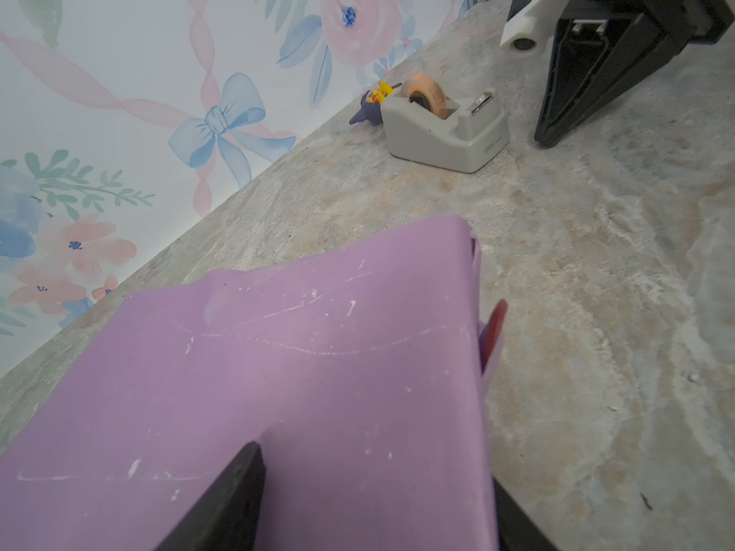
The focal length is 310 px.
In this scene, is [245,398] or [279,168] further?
[279,168]

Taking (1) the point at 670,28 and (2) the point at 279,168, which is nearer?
(1) the point at 670,28

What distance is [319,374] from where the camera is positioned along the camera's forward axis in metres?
0.105

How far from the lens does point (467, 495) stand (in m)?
0.066

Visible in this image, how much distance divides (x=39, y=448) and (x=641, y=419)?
0.847 feet

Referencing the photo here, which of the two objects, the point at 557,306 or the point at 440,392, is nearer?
the point at 440,392

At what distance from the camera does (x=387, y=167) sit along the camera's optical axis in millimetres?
335

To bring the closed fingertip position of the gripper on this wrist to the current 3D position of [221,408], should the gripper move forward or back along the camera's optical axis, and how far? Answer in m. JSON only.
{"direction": "forward", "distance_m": 0.023}

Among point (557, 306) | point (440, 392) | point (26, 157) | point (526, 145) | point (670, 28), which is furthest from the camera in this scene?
point (26, 157)

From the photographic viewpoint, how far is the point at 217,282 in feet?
0.516

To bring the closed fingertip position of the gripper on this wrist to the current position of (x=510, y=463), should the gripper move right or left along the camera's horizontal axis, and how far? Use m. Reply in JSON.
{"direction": "right", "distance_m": 0.067}

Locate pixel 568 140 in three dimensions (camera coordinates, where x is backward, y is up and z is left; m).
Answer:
(-0.254, 0.101, -0.161)

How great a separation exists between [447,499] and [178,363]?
0.414 ft

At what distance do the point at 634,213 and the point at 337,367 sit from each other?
8.06 inches

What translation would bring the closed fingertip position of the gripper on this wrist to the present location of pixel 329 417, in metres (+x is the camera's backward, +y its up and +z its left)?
(0.000, 0.012, 0.008)

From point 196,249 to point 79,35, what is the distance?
24.4cm

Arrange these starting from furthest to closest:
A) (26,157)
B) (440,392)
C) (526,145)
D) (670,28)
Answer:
(26,157)
(526,145)
(670,28)
(440,392)

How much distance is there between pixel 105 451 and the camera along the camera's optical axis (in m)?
0.120

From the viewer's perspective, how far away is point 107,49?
0.353m

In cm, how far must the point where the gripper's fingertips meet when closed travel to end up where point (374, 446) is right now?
1.6

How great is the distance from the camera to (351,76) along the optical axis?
52.3cm

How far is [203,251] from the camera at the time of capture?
37.6 centimetres

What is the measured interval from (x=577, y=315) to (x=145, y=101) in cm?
50.4

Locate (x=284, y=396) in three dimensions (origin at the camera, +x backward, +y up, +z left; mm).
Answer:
(-106, -40, 29)

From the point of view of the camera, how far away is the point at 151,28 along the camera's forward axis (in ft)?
1.205

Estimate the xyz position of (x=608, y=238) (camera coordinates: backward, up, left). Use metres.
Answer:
(-0.189, 0.020, -0.144)

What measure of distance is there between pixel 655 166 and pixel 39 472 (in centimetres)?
36.3
